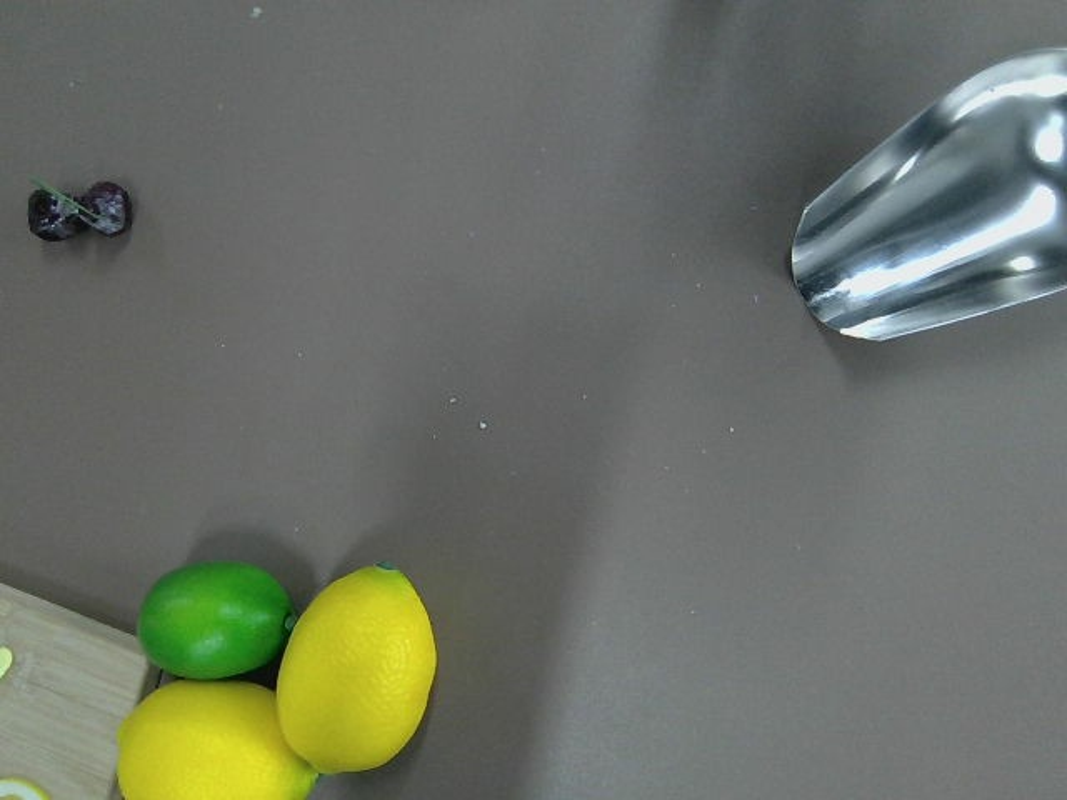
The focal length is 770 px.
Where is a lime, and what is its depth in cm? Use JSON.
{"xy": [217, 617], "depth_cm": 34.3}
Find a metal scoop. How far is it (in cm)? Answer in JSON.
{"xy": [942, 229], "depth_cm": 33.4}
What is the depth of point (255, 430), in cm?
39.1
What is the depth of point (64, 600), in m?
0.400
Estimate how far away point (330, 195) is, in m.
0.392
